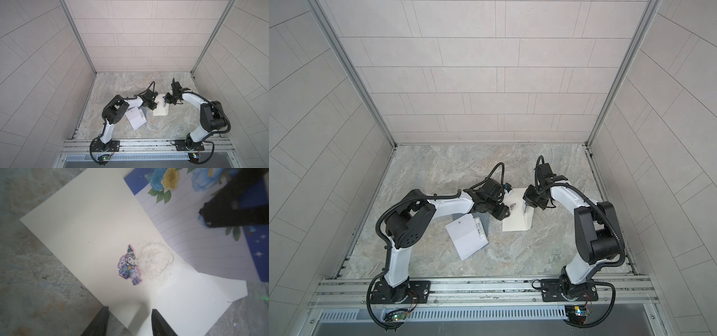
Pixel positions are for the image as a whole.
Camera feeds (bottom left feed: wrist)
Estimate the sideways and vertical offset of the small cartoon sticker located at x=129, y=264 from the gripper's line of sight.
0.001 m right / 0.033 m up
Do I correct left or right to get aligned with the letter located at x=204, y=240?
right
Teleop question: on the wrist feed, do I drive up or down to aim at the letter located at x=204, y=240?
up
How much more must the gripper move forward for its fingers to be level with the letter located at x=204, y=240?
0.017 m
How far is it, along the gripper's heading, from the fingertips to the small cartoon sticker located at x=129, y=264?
0.030 m
